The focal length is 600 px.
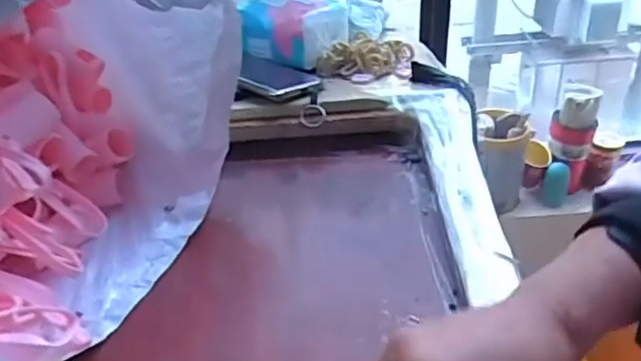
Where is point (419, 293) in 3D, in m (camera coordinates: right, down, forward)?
(0.074, 0.084, 0.445)

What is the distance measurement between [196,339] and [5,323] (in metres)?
0.121

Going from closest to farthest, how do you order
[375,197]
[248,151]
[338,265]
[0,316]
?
[0,316]
[338,265]
[375,197]
[248,151]

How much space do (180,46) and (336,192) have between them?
188 millimetres

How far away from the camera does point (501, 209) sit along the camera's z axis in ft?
4.333

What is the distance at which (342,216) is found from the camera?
1.714 ft

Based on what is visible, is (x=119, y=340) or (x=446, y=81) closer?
(x=119, y=340)

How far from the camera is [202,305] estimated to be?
1.469ft

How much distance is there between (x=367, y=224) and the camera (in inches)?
20.28

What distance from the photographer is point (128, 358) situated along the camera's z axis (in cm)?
41.1

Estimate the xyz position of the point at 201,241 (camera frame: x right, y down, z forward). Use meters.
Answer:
(-0.100, 0.052, 0.507)

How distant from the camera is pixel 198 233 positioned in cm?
51.1

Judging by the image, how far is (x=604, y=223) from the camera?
11.64 inches

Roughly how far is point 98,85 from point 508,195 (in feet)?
3.189

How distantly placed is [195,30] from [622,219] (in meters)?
0.367

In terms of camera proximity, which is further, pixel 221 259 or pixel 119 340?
pixel 221 259

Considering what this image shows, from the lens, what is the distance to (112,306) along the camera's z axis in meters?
0.446

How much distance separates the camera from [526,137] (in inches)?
46.81

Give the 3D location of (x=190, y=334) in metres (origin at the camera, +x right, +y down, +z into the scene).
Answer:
(-0.092, 0.109, 0.426)

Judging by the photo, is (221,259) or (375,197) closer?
(221,259)

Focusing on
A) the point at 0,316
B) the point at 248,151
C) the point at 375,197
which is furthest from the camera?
the point at 248,151

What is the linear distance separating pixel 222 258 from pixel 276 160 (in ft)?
0.467

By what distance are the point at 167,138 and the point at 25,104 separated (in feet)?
0.417
